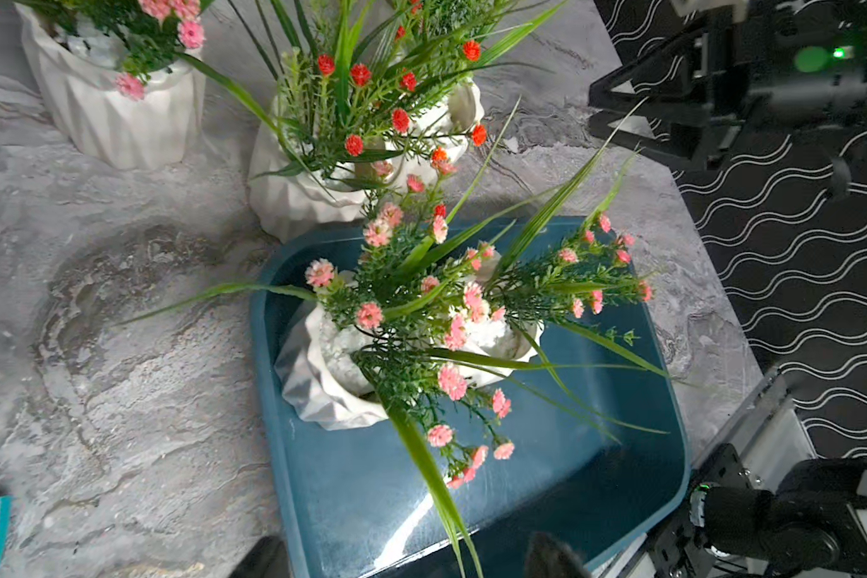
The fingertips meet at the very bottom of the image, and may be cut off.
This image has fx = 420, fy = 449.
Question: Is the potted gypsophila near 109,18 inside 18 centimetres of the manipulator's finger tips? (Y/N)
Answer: N

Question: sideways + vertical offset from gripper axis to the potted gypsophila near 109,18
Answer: 14.0 centimetres left, 11.9 centimetres up

